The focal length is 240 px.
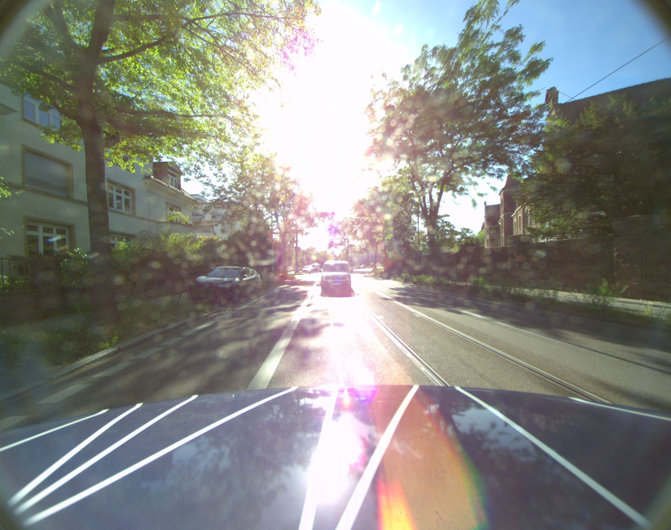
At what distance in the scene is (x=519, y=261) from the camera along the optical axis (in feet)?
41.1

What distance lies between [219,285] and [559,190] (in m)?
18.1

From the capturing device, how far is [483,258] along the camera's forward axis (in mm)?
15490

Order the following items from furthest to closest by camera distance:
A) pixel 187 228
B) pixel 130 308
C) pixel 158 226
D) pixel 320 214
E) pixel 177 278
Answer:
pixel 320 214 > pixel 187 228 > pixel 158 226 > pixel 177 278 > pixel 130 308

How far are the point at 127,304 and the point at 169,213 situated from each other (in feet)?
59.6

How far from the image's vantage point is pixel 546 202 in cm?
1456

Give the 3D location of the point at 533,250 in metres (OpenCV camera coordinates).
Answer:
(9.84, -0.86, 11.76)

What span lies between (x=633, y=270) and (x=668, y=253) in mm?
916

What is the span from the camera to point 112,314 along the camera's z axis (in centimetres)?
544

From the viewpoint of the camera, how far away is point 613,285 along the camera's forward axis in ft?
27.9

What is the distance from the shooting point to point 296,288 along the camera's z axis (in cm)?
1746

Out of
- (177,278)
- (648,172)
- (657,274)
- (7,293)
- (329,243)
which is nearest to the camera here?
(7,293)

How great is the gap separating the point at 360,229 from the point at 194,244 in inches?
1345

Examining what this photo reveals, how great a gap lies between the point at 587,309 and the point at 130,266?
1606cm

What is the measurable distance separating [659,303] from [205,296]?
50.8ft

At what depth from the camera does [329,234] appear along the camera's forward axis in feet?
236

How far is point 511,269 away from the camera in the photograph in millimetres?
13097

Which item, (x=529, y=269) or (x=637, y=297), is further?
(x=529, y=269)

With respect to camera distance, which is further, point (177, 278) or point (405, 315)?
point (177, 278)

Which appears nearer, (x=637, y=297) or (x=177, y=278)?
(x=637, y=297)

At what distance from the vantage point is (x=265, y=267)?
33050 mm

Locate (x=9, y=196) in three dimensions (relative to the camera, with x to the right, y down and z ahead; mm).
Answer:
(-13674, -2971, 9853)

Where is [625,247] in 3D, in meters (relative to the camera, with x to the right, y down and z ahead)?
(9.89, -0.68, 8.08)
